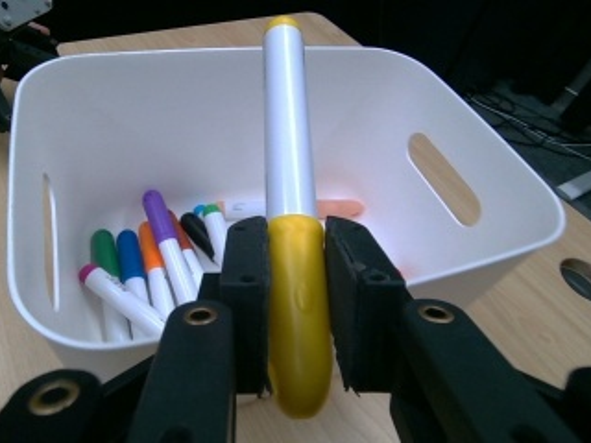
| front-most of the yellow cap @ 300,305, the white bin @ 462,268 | yellow cap |
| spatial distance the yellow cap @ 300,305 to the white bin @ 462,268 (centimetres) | 11.3 |
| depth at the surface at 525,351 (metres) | 0.334 |
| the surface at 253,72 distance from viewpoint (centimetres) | 26.8 |
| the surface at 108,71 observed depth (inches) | 8.9 |
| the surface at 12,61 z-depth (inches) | 13.5 |
